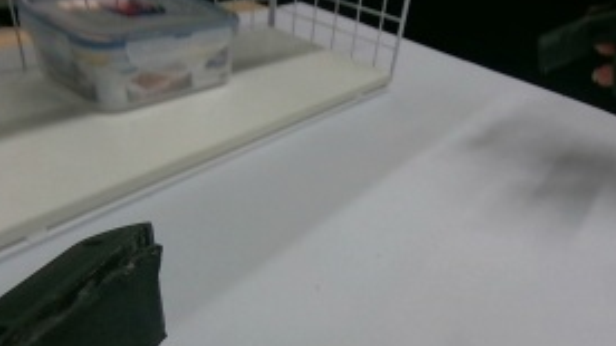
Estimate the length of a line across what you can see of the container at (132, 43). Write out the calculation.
Physical size ≈ 12.1 cm
Edges: (39, 53), (228, 43)
Size in pixels = √((228 − 39)² + (53 − 43)²) = 189 px
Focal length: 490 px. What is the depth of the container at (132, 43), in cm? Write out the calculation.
Depth = focal length × physical size / size in pixels = 490 × 12.1 / 189 = 31.4 cm
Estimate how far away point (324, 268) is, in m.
0.252
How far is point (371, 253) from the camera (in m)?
0.268
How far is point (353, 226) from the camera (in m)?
0.286
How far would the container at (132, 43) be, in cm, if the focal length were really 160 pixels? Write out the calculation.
Depth = focal length × physical size / size in pixels = 160 × 12.1 / 189 = 10.2 cm
